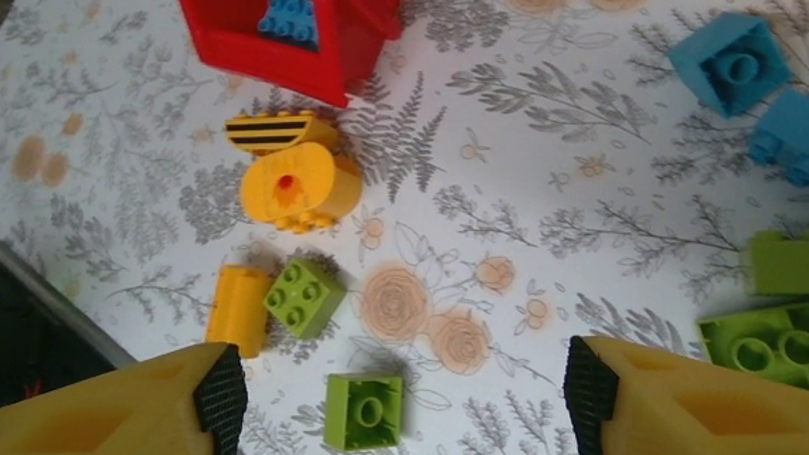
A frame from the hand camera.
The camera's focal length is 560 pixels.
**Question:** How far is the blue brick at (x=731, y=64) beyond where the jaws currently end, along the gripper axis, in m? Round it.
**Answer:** 0.16m

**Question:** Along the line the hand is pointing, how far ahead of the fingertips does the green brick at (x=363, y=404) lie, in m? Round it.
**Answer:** 0.12m

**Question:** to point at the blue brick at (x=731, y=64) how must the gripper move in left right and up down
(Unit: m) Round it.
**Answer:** right 0.14m; up 0.01m

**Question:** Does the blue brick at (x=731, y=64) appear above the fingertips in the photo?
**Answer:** yes

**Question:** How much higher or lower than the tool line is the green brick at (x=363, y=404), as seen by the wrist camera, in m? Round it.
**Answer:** down 0.14m

